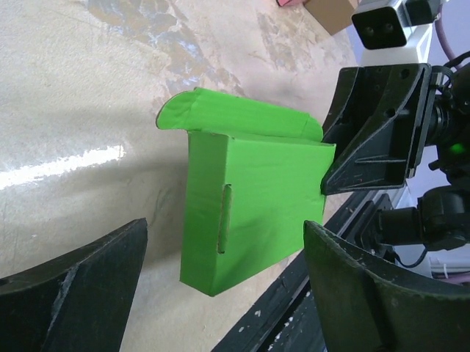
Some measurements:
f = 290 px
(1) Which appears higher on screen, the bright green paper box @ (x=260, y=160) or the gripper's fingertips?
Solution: The bright green paper box @ (x=260, y=160) is higher in the picture.
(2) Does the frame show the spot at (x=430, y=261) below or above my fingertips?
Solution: The spot at (x=430, y=261) appears below the fingertips in the frame.
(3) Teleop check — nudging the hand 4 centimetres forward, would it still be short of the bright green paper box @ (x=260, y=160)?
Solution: Nope
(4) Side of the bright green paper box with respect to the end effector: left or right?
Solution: Easy: right.
